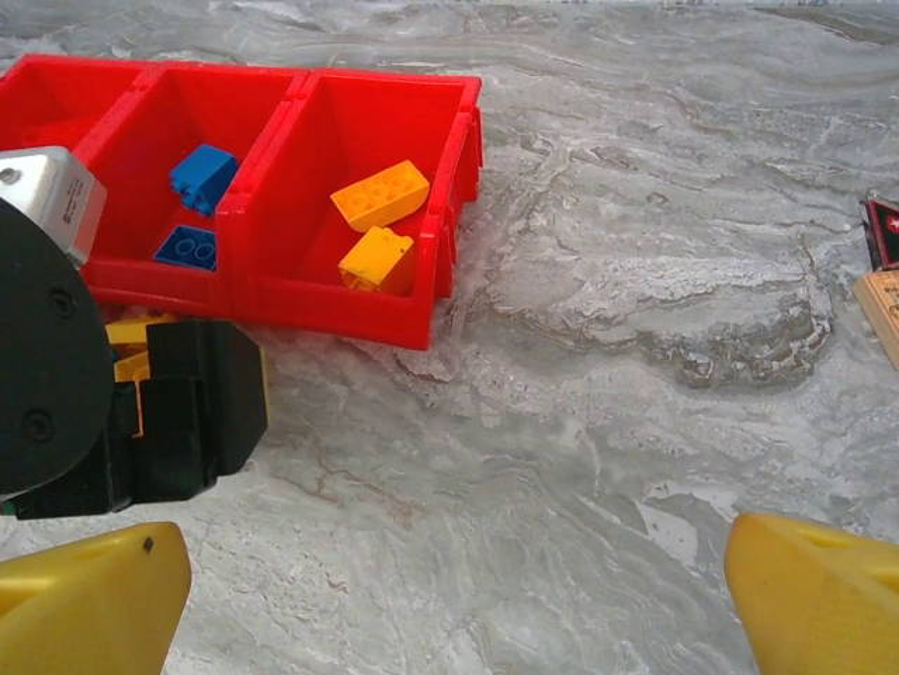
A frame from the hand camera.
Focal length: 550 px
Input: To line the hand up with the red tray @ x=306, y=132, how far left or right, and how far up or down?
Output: left by 3.8 inches and up by 1.6 inches
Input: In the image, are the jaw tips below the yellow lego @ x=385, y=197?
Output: yes
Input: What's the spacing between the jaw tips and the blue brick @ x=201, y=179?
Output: 15.0 inches
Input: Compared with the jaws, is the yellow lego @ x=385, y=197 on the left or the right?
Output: left
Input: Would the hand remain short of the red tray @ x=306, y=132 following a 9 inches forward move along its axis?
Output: yes
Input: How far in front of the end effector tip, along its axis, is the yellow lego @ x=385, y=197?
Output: 12.4 inches
